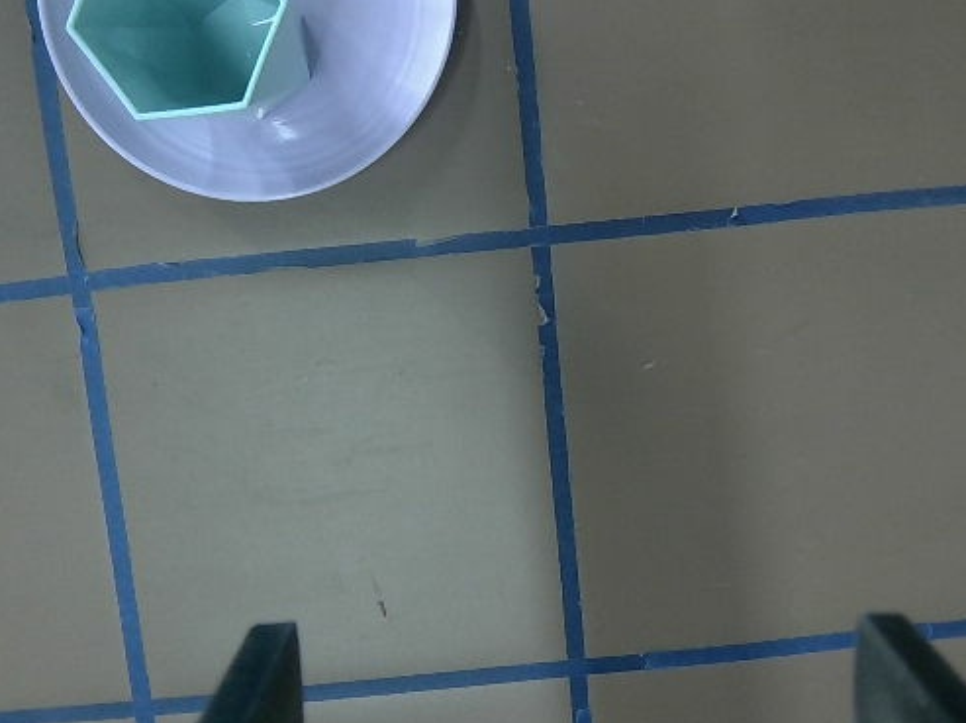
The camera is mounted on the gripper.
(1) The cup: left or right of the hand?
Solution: Left.
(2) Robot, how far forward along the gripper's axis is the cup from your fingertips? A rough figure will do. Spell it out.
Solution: Twenty-nine centimetres.
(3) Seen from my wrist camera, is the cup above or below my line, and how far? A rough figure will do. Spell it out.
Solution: Up: seventeen centimetres.
